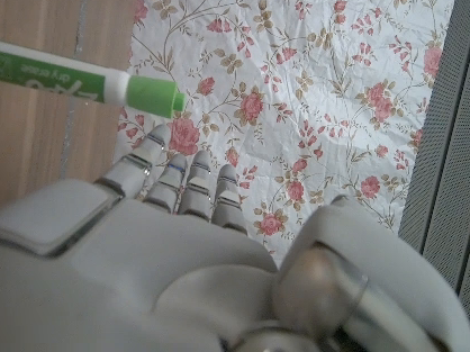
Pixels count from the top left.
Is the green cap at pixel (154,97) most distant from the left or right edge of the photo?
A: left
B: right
B: right
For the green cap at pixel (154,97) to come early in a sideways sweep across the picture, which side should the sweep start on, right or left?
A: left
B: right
A: left
